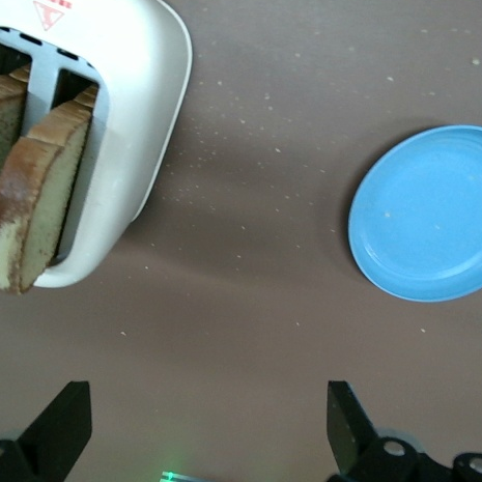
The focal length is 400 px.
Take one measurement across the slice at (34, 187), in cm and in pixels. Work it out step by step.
Physical size: about 10.7 cm
Endpoints: (6, 291), (56, 108)
Size in the image = sqrt((56 - 6)^2 + (291 - 108)^2) = 190 px
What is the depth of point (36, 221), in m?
0.212
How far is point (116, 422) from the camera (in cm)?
57.1
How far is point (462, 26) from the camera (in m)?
0.371
